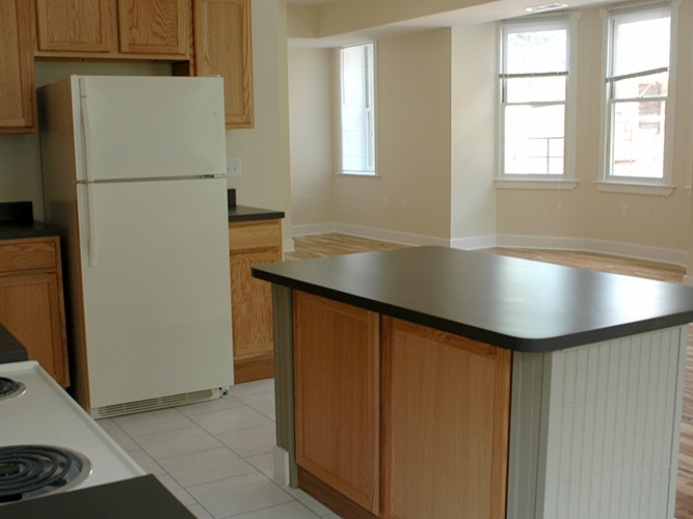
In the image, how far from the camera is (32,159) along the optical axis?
13.5 feet

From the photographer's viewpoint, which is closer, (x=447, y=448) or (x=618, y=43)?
(x=447, y=448)

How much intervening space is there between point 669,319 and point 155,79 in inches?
97.3

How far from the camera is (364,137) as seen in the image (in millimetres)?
9744

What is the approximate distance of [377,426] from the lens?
244 cm

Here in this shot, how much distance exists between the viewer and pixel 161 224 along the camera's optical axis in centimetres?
367

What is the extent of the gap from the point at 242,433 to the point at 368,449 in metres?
1.19

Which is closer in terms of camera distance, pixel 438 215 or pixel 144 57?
pixel 144 57

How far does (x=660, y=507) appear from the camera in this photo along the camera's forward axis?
7.44ft

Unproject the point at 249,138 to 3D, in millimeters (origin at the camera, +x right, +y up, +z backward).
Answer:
(-570, 714, -4654)

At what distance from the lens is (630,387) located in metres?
2.12

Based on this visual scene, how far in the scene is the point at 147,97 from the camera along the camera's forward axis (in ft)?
11.6

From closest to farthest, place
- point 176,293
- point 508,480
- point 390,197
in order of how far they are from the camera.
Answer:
point 508,480
point 176,293
point 390,197

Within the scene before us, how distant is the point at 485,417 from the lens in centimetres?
203

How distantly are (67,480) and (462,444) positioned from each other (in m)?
1.28

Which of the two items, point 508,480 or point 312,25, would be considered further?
point 312,25

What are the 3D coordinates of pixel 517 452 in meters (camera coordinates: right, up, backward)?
(0.42, -0.48, -1.97)

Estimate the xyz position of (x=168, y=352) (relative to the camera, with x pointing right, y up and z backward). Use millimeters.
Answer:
(-856, -448, -3792)

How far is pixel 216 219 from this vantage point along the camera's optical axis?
3818mm

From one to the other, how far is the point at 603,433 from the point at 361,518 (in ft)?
2.94

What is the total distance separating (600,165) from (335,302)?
615 centimetres

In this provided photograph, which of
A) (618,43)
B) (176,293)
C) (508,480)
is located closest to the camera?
(508,480)

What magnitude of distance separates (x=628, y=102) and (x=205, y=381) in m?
5.54
